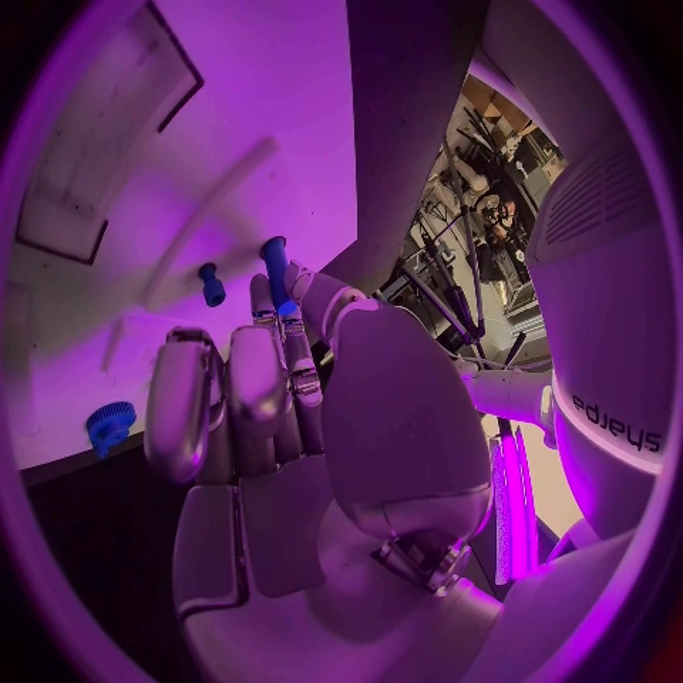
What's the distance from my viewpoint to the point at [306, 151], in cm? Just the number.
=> 9.2
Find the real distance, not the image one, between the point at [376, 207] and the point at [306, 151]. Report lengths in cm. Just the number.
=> 13.3
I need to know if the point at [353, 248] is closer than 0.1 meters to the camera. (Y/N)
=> N.
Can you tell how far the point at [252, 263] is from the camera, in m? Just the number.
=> 0.135
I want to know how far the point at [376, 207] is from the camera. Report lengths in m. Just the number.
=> 0.203
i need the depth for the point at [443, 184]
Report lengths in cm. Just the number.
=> 207.6
